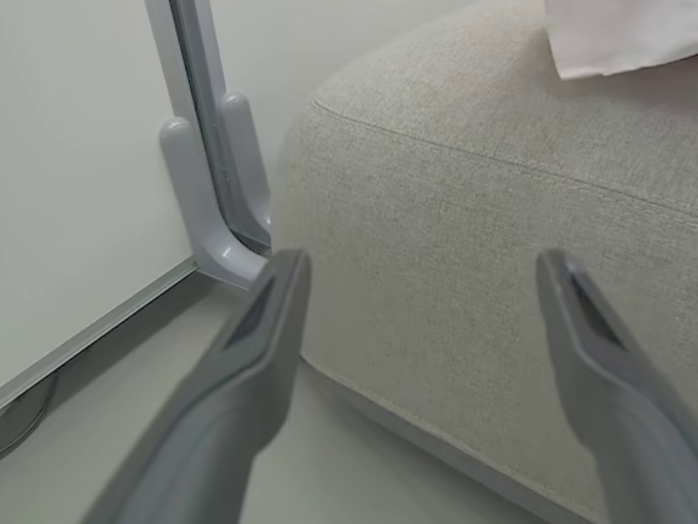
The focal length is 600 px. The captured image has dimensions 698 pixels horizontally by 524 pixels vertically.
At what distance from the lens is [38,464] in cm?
60.8

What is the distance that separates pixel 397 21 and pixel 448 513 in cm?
66.7

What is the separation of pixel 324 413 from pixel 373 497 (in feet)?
0.346

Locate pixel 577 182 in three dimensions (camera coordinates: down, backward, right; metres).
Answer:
(-0.041, -0.286, 0.117)

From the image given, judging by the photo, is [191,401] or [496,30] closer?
[191,401]

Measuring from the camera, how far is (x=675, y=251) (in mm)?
255

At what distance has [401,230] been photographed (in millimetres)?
355

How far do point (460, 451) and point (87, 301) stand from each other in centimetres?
39.5

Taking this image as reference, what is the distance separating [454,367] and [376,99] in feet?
0.591

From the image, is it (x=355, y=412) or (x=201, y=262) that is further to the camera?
(x=201, y=262)

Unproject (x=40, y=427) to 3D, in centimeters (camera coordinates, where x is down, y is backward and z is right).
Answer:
(16.3, -64.2, -30.1)

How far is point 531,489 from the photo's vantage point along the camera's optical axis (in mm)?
394

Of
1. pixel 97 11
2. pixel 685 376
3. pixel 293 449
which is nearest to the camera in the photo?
pixel 685 376

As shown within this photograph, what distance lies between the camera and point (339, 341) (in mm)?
453

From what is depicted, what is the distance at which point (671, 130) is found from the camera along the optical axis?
0.279 m

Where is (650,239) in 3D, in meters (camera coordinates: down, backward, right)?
(-0.010, -0.262, 0.143)

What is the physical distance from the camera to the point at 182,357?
27.32 inches

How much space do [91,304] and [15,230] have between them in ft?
0.365

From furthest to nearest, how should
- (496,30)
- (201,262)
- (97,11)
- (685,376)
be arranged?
1. (201,262)
2. (97,11)
3. (496,30)
4. (685,376)

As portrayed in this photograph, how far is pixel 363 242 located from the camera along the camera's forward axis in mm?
381

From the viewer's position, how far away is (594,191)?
28.0 centimetres

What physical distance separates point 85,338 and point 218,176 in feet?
0.716

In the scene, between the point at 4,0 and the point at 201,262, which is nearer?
the point at 4,0
